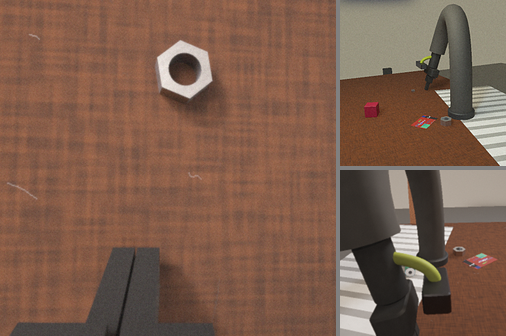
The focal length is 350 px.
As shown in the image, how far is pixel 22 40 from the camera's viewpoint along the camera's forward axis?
11.1cm

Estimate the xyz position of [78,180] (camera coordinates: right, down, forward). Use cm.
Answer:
(-2.8, 0.4, 11.1)

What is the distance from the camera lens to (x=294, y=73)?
0.402ft

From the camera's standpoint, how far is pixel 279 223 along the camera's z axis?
4.67 inches

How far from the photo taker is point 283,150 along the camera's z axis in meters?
0.120

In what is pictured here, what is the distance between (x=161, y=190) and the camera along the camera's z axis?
0.114 meters

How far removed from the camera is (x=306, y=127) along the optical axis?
0.400 feet

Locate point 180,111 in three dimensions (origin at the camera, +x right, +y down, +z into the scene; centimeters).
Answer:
(0.4, -1.9, 11.7)

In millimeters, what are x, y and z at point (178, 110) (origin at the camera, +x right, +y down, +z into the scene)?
(4, -19, 117)

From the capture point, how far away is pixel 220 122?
118 millimetres

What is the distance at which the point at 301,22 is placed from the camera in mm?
124

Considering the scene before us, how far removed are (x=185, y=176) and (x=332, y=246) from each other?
0.056 m

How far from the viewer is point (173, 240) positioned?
0.373 feet
